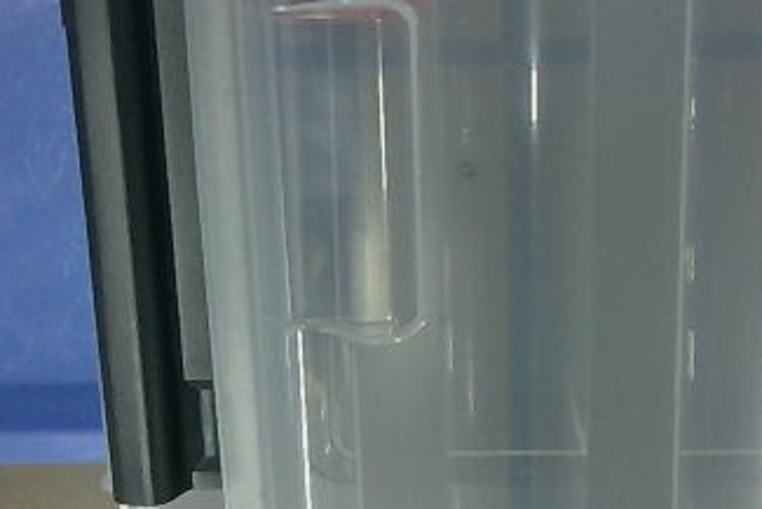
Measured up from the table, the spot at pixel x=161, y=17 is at 16.7 cm.
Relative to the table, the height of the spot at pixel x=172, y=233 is 17.0 cm.
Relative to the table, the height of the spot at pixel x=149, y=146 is 17.2 cm.
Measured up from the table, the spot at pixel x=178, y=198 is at 16.9 cm.
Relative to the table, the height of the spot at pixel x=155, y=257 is 17.3 cm.
